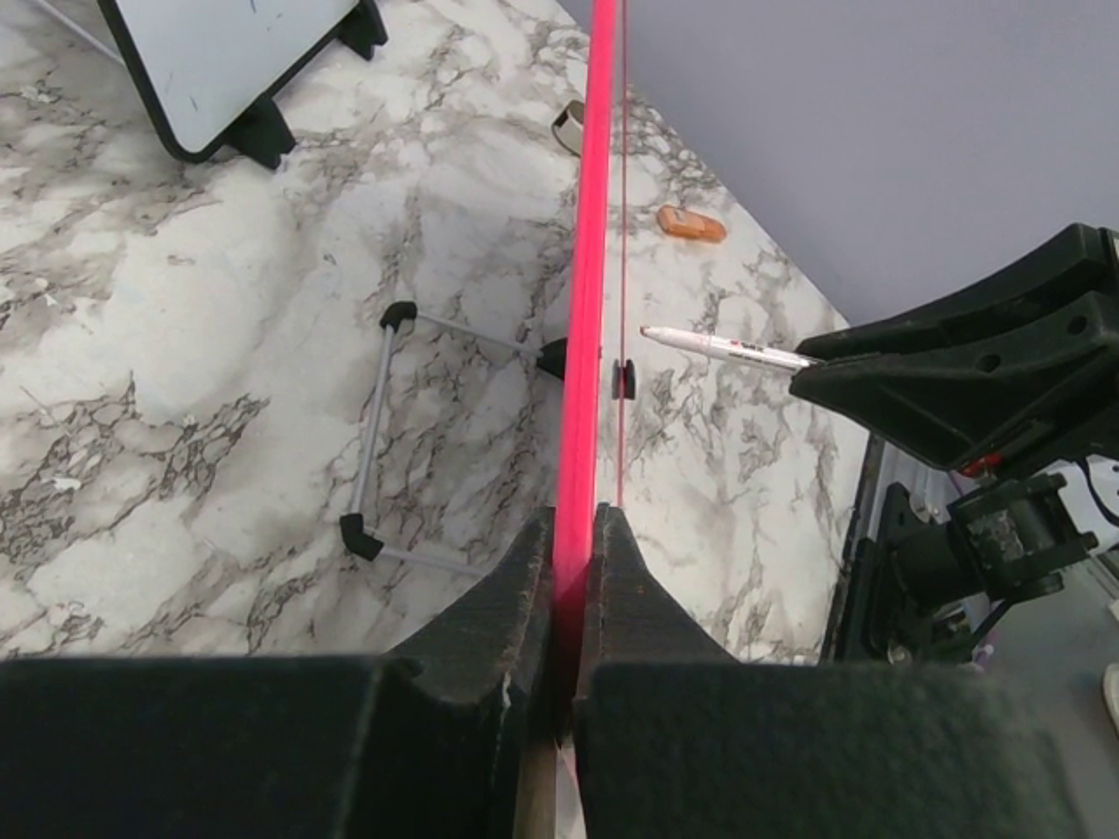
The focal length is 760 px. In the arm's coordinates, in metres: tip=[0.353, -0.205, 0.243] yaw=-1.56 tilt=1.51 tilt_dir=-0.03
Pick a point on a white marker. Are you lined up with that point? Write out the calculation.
White marker: at (719, 348)
Spot straight below the gripper: (261, 751)
Gap right in the picture ≈ 0.114 m
Gap up in the picture ≈ 0.153 m
Picture right, in the arm's axes = (cos(yaw), sin(yaw)) = (cos(-1.56), sin(-1.56)) = (0.011, -1.000)
Picture up, in the arm's axes = (-sin(yaw), cos(yaw)) = (1.000, 0.011)
Move = gap right * picture right + gap up * picture up = 0.114 * (0.011, -1.000) + 0.153 * (1.000, 0.011) = (0.154, -0.112) m
Goal = tip + move = (0.353, -0.205) + (0.154, -0.112) = (0.507, -0.317) m
Length of the move = sqrt(0.154^2 + (-0.112)^2) = 0.190 m
Lined up (within 0.02 m)? 0.190 >= 0.02, so no
